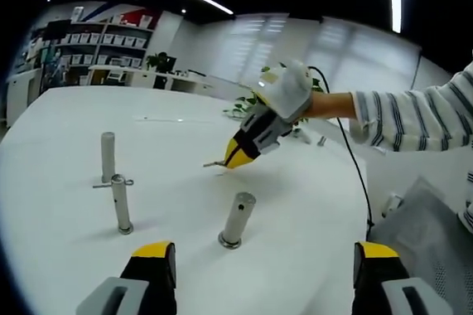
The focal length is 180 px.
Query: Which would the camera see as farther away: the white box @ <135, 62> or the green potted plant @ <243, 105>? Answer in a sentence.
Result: Between the white box @ <135, 62> and the green potted plant @ <243, 105>, the one lying at greater depth is the white box.
